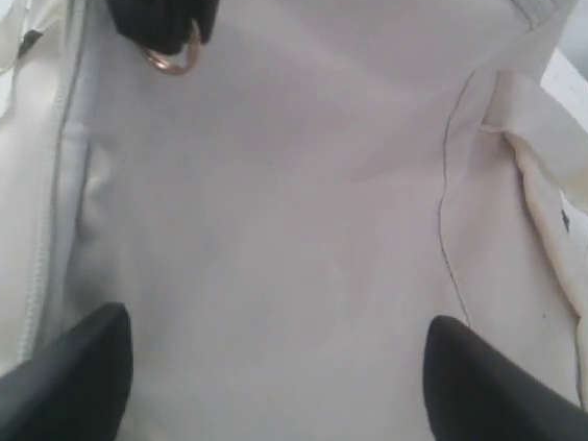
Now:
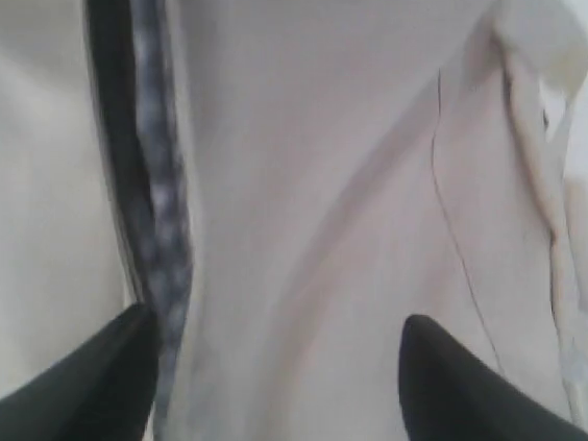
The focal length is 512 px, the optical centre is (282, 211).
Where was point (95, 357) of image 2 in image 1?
on the gripper
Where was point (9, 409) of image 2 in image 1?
on the gripper
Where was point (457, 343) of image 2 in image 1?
on the gripper
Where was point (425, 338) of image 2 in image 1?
on the gripper
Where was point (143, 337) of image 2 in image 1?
on the gripper
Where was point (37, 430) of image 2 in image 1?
on the gripper
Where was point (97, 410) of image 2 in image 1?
on the gripper
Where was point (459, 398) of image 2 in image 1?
on the gripper
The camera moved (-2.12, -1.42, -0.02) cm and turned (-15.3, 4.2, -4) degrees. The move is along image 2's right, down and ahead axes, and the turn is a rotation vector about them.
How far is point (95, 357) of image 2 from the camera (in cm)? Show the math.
Match in image 1: it moves with the camera, so can't triangulate
Depth by eye ≈ 9.0 cm
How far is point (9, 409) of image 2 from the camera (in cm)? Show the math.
Match in image 1: it moves with the camera, so can't triangulate
Depth by eye ≈ 7.3 cm
